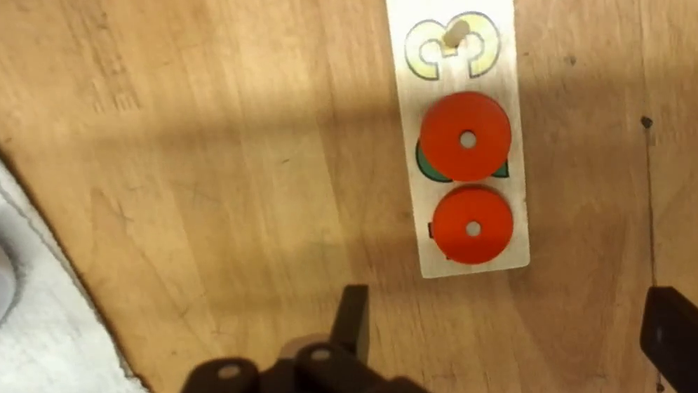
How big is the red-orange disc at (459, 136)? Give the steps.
True span ≈ 3.7 cm
Edges: (419, 136), (511, 136)
Span in the image = 511 - 419 = 92 px
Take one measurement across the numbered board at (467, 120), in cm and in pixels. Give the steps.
True span ≈ 5.2 cm
Edges: (403, 128), (519, 115)
Span in the image = √((519 - 403)² + (128 - 115)²) = 117 px
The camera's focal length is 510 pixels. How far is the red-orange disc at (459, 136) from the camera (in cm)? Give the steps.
Distance from the camera = focal length · true span / span in the image = 510 · 3.7 / 92 = 20.5 cm
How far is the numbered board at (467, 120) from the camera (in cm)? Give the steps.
Distance from the camera = focal length · true span / span in the image = 510 · 5.2 / 117 = 22.7 cm
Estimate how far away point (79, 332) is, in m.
0.260
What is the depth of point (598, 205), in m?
0.252
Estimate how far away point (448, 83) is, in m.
0.225
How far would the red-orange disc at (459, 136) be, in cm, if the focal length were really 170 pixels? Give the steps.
Distance from the camera = focal length · true span / span in the image = 170 · 3.7 / 92 = 6.8 cm
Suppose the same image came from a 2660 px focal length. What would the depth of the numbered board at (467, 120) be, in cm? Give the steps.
Distance from the camera = focal length · true span / span in the image = 2660 · 5.2 / 117 = 118.2 cm
